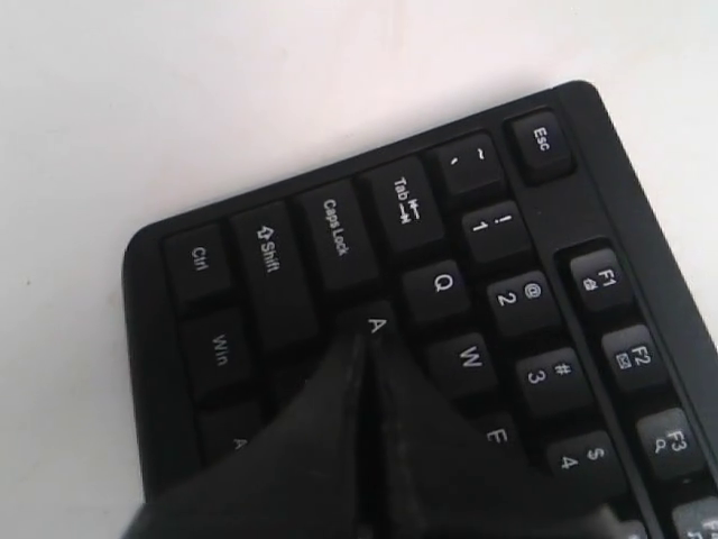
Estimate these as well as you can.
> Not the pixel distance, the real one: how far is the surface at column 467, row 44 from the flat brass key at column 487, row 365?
I can't answer that: there isn't a flat brass key in the photo.
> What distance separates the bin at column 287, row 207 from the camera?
I don't see the bin anywhere in the frame.
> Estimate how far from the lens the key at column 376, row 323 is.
around 5.4in
